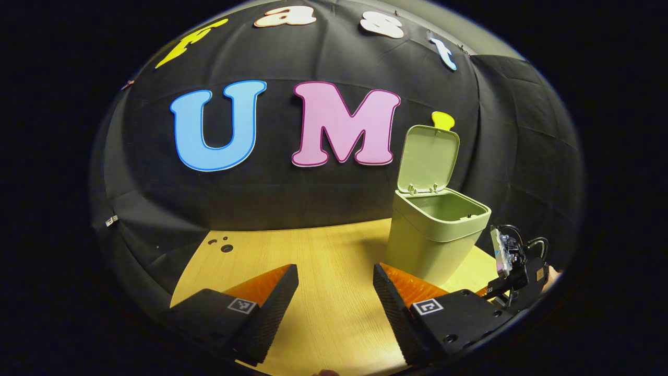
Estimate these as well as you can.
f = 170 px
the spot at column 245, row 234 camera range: 600 mm.
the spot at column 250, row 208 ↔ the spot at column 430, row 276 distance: 607 mm.
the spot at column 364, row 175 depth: 582 mm.
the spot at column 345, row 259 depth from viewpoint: 512 mm.
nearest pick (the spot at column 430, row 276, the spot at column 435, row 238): The spot at column 435, row 238.
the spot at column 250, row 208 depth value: 544 mm.
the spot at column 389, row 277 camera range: 113 mm.
